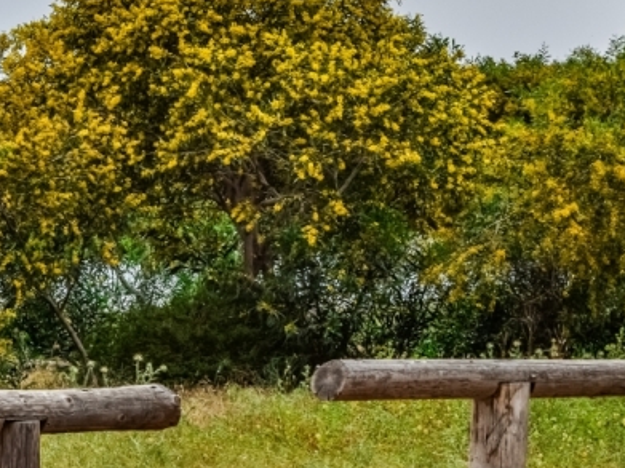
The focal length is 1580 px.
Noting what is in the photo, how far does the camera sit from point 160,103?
24308mm

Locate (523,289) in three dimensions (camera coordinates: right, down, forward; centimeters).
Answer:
(318, 84, 2373)

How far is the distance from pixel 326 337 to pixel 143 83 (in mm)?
4822

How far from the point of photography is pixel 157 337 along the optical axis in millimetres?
23176

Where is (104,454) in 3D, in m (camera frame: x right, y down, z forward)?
(-1.84, 1.96, 14.07)

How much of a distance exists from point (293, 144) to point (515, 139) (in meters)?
3.21

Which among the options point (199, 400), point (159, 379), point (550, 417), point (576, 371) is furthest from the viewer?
point (159, 379)

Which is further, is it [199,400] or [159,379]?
[159,379]

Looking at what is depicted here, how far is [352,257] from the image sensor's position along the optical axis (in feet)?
76.9

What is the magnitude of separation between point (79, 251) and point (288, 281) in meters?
3.11

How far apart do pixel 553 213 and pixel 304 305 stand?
13.7 feet

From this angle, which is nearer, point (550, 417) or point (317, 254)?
point (550, 417)

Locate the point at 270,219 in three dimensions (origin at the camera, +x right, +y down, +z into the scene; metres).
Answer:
(-0.62, -0.22, 23.75)

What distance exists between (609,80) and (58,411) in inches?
663

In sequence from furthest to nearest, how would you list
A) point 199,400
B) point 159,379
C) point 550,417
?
point 159,379 > point 199,400 > point 550,417

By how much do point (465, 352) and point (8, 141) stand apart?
25.1ft

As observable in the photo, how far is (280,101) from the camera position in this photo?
73.6ft

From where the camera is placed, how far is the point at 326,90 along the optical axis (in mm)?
22728

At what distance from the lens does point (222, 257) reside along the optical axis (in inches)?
1018

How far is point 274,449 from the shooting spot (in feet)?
47.5

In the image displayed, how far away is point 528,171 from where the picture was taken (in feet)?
71.1

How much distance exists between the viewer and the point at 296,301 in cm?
2334
